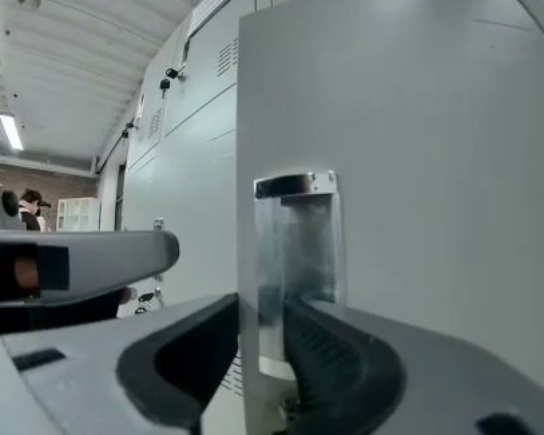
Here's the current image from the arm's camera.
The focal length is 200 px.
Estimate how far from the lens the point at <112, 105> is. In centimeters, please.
Approx. 198.5 centimeters

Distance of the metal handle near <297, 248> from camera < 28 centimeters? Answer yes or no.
Yes

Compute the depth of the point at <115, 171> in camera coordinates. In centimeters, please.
Approx. 324.5 centimeters

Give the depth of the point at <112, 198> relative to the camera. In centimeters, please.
Approx. 321.7 centimeters

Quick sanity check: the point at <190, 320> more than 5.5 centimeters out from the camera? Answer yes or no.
Yes

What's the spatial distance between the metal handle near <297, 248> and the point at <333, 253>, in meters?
Approx. 0.021 meters

